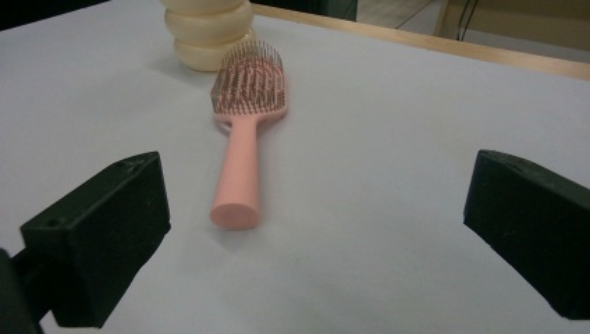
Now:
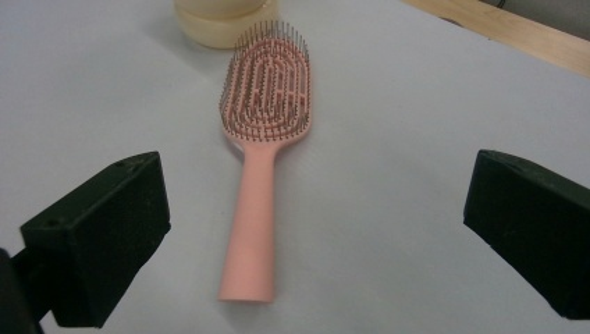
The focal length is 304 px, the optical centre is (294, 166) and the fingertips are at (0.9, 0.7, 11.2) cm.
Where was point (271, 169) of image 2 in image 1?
[254, 133]
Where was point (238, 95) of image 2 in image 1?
[226, 90]
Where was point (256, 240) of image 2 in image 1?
[242, 169]
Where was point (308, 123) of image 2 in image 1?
[284, 105]
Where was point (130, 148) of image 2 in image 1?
[132, 146]
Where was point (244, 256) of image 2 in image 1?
[232, 178]
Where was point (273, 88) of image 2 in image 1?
[254, 85]
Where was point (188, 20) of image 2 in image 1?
[183, 50]
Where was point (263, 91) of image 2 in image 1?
[246, 87]
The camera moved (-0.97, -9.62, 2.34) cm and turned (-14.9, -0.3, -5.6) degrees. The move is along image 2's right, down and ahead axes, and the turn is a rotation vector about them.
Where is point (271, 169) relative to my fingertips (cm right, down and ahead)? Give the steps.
In image 1: (254, 133)
Lens distortion: small
Without the rotation = (254, 133) rotated by (14.9, 0.3, 5.6) degrees = (261, 45)
Parallax in y = 45 − 169 = -124 px
Pixels from centre = 45 − 166 = -121 px
Depth = (focal length × move down − pixels from centre × move ahead) ÷ parallax = (304 × (-9.62) − (-121) × 2.34) ÷ (-124) = (-2924.48 − (-283.14)) ÷ (-124) = -2641.34 ÷ (-124) = 21.3 cm
Right of the camera = (x − centre x) × depth ÷ focal length = (271 − 294) × 21.3 ÷ 304 = -1.6 cm
Down from the camera = (y − centre y) × depth ÷ focal length = (169 − 166) × 21.3 ÷ 304 = 0.2 cm
Offset = (right, down, depth) − fingertips = (-1.6, 0.2, 21.3) − (0.9, 0.7, 11.2) = (-2.5, -0.5, 10.1) cm
Between the fingers? no
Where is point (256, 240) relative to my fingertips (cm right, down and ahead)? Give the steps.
In image 1: (242, 169)
Lens distortion: small
Without the rotation = (242, 169) rotated by (14.9, 0.3, 5.6) degrees = (246, 83)
Parallax in y = 83 − 240 = -157 px
Pixels from centre = 83 − 166 = -83 px
Depth = (focal length × move down − pixels from centre × move ahead) ÷ parallax = (304 × (-9.62) − (-83) × 2.34) ÷ (-157) = (-2924.48 − (-194.22)) ÷ (-157) = -2730.26 ÷ (-157) = 17.4 cm
Right of the camera = (x − centre x) × depth ÷ focal length = (256 − 294) × 17.4 ÷ 304 = -2.2 cm
Down from the camera = (y − centre y) × depth ÷ focal length = (240 − 166) × 17.4 ÷ 304 = 4.2 cm
Offset = (right, down, depth) − fingertips = (-2.2, 4.2, 17.4) − (0.9, 0.7, 11.2) = (-3.1, 3.5, 6.2) cm
Between the fingers? no
